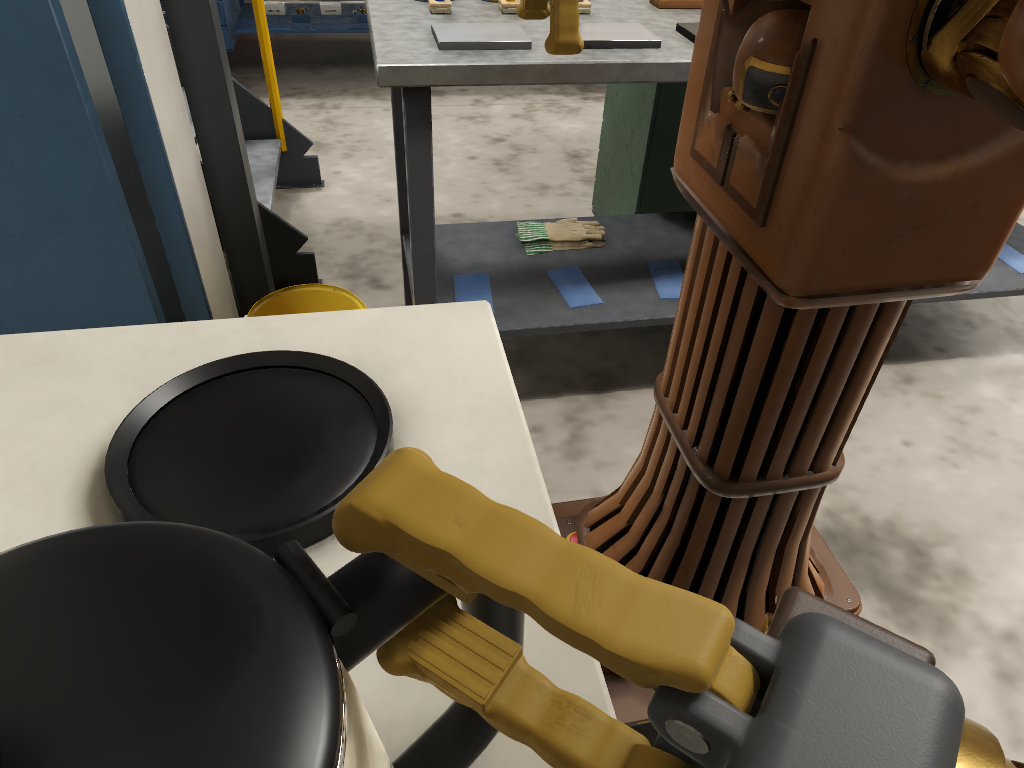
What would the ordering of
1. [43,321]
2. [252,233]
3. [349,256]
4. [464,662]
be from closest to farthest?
[464,662]
[43,321]
[252,233]
[349,256]

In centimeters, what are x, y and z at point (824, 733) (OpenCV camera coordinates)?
(5.6, 6.3, 12.6)

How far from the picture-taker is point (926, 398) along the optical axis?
1.980 m

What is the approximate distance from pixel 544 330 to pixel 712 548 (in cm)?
73.7

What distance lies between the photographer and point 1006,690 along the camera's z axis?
1323 mm

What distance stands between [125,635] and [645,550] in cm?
106.0

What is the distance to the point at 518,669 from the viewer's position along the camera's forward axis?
0.213 meters

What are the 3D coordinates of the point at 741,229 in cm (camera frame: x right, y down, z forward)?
(25.1, -16.9, 76.5)

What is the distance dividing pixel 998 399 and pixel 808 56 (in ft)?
5.934

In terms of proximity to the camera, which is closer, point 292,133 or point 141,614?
point 141,614

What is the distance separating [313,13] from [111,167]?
285.3 cm

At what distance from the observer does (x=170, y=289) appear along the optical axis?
2013mm

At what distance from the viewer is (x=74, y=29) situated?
1569mm

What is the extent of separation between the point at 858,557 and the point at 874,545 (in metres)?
0.060

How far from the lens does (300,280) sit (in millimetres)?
2264

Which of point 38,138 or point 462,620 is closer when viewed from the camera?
point 462,620

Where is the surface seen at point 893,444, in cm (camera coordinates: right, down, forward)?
(99.6, 15.8, 182.9)

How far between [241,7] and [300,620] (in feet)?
15.771

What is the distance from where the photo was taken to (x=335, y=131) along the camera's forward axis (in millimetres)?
3329

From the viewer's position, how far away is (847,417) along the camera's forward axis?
0.900m

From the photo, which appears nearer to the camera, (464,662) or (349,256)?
(464,662)

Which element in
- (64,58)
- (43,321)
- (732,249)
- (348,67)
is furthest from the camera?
(348,67)

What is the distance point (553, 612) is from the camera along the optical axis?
146 millimetres
